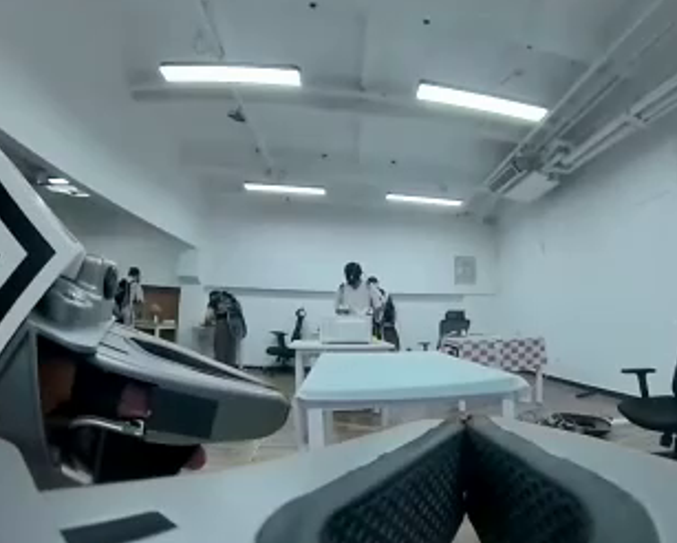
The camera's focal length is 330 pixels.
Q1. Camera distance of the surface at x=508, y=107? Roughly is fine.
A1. 234 cm

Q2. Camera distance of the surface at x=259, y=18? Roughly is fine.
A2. 284 cm

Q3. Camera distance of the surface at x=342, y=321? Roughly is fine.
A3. 299 cm

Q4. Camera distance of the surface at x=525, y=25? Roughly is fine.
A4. 223 cm

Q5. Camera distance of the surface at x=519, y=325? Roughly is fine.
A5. 476 cm

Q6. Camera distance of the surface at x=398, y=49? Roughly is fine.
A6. 293 cm

